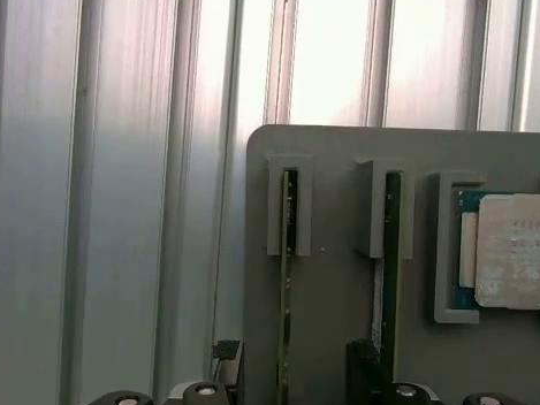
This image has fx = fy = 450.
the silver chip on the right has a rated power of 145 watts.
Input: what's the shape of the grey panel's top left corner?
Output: rounded
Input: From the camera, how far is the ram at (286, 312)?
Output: 17.4cm.
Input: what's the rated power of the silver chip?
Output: 145 watts
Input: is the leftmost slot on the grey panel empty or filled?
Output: it's filled, with a thin circuit board standing in it.
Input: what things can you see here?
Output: a grey panel with holders, two thin circuit boards, a silver chip, ridged metal, gripper parts
